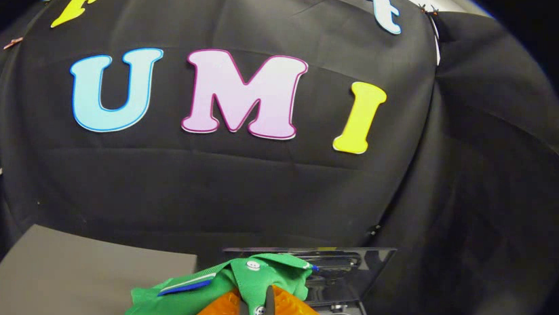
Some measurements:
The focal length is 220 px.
Input: Guess how far point [222, 289] is from the lens. Answer in a sentence.
Output: The camera is separated from point [222, 289] by 11.6 centimeters.
Input: Depth estimate for point [95, 120], please. Answer in a sentence.
Output: The z-distance from the camera to point [95, 120] is 53.5 centimeters.
Input: I'm trying to figure out if point [418, 87] or the green garment located at [228, 282] is closer to the camera. Which? Answer in a sentence.
Output: Of the two, point [418, 87] and the green garment located at [228, 282], the one nearest the camera is the green garment located at [228, 282].
Input: Report the depth value at point [380, 297]. Answer in a sentence.
Output: The picture puts point [380, 297] at a depth of 83.5 centimeters.
Input: How far back from the lens is point [164, 112]? Answer in a sentence.
Output: Point [164, 112] sits 60.4 centimeters from the camera.
Input: Need depth of point [282, 101] from the camera. Answer in a sentence.
Output: The depth of point [282, 101] is 68.3 centimeters.
